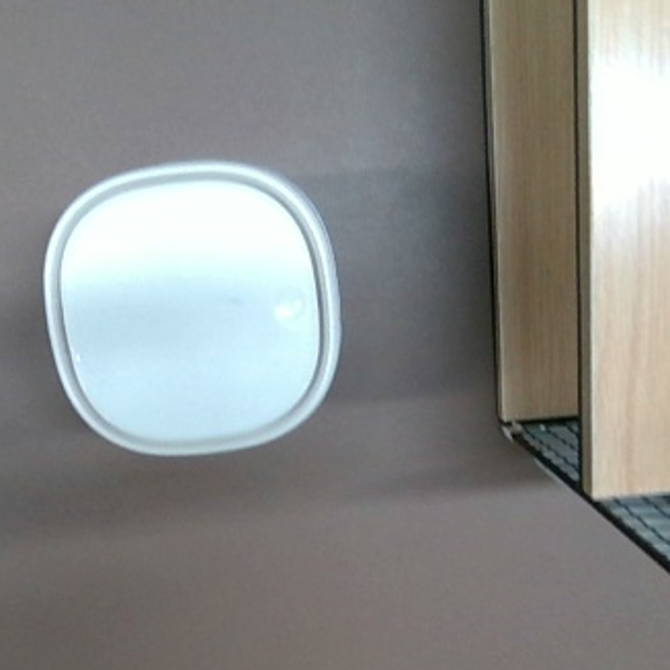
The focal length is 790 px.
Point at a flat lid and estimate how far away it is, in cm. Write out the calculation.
Position in the image: (191, 310)
Endpoints: (176, 165), (208, 454)
Apparent size = sqrt((208 - 176)^2 + (454 - 165)^2) = 291 px
Real size ≈ 13.1 cm
Distance from the camera = focal length * real size / apparent size = 790 * 13.1 / 291 = 35.6 cm
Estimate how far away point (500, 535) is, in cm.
53.0
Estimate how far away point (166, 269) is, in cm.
35.3
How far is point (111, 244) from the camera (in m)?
0.350
